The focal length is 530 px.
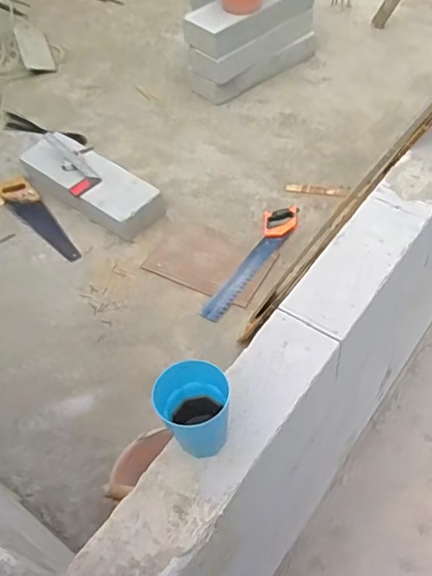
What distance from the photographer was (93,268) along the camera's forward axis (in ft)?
6.73

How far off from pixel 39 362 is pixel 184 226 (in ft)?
2.42

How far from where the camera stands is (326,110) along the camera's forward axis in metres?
2.59

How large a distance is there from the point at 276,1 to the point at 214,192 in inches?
37.86

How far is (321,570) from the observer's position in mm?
1237

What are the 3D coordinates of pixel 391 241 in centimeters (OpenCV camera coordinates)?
(25.1, -6.4, 76.2)

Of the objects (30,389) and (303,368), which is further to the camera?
(30,389)

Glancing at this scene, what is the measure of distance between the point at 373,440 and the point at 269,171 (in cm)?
126.9

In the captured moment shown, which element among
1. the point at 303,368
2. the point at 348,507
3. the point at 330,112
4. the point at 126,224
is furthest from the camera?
the point at 330,112

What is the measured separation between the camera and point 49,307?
1946 mm

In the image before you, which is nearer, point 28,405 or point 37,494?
point 37,494

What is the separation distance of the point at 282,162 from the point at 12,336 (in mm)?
1273

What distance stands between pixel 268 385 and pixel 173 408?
128 millimetres

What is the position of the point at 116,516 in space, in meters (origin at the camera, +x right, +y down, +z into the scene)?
(-0.105, 0.244, 0.550)

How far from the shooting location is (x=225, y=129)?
100.07 inches

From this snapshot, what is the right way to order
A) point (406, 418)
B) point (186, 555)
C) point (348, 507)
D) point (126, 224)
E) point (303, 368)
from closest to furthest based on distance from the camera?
point (186, 555) < point (303, 368) < point (348, 507) < point (406, 418) < point (126, 224)

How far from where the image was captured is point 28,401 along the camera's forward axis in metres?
1.69

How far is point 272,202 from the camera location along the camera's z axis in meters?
2.15

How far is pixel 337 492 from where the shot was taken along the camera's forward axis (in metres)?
1.34

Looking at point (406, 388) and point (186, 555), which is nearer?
point (186, 555)

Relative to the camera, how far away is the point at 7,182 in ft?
7.93

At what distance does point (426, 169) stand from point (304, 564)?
967 millimetres

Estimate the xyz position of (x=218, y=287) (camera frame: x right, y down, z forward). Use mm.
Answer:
(13, 6, 1871)
